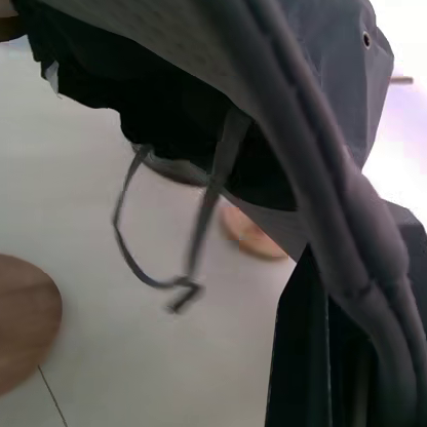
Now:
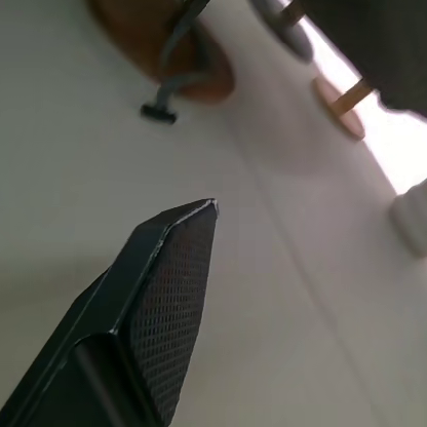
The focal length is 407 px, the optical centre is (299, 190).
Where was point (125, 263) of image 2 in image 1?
on the gripper
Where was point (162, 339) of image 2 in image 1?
on the gripper
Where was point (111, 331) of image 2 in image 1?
on the gripper
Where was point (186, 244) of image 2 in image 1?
on the gripper
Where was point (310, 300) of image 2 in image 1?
out of view
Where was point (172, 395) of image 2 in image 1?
on the gripper
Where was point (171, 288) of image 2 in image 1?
on the gripper
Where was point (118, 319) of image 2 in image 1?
on the gripper
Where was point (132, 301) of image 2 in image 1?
on the gripper
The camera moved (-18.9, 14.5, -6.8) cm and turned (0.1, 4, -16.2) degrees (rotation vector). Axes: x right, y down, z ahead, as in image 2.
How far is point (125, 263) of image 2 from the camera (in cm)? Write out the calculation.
In image 1: it moves with the camera, so can't triangulate
Depth ≈ 6.8 cm
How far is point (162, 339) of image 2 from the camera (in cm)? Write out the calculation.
In image 1: it moves with the camera, so can't triangulate
Depth ≈ 6.9 cm
